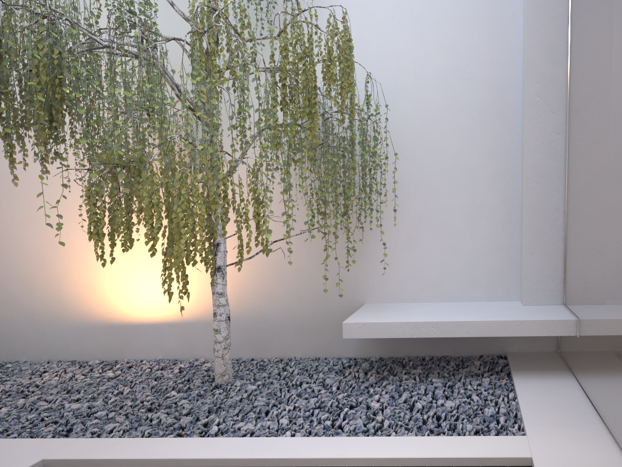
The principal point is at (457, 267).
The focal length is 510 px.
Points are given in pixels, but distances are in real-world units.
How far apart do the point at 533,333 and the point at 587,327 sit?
0.38 metres

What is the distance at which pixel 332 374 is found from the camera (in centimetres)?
344

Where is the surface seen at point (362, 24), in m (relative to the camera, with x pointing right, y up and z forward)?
(-0.69, 1.74, 3.65)

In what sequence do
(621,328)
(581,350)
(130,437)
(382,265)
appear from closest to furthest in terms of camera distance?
1. (621,328)
2. (130,437)
3. (581,350)
4. (382,265)

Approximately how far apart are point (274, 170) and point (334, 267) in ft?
2.69

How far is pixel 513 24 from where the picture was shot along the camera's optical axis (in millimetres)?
3614

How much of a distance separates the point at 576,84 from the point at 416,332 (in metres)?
1.83

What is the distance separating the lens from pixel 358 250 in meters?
3.82

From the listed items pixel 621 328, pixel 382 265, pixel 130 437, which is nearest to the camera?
pixel 621 328

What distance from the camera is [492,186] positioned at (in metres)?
3.73

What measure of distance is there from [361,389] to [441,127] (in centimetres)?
190

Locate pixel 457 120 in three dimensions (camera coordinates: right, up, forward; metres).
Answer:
(0.00, 1.07, 3.70)

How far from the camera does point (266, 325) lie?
390 cm

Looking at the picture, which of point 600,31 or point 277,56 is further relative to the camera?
point 277,56

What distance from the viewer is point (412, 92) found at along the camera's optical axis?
12.1 ft

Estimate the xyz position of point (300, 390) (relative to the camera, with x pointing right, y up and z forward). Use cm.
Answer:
(-94, -75, 316)

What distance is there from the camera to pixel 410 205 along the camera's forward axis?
12.4ft

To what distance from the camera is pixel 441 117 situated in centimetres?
370

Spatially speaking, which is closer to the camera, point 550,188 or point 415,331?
point 415,331

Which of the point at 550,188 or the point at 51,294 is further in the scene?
the point at 51,294

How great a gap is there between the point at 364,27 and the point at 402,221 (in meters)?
1.41

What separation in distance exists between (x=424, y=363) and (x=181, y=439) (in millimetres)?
1656

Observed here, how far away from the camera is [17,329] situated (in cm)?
397
